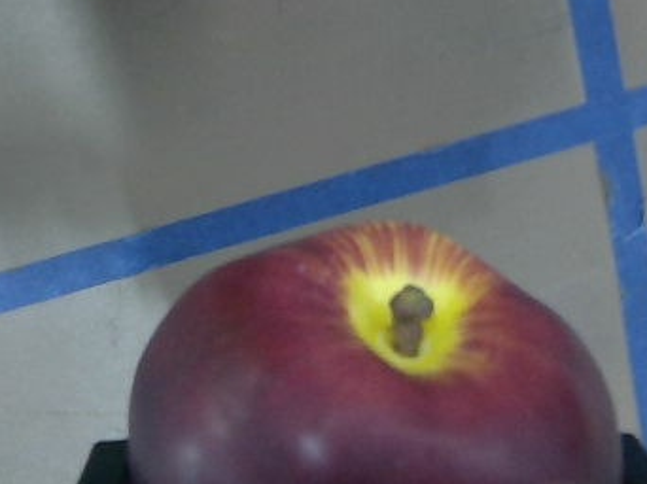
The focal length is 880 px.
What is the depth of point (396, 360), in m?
0.128
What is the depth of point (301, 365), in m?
0.124
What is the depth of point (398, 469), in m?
0.116
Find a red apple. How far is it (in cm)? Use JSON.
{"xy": [366, 424], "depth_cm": 11.8}
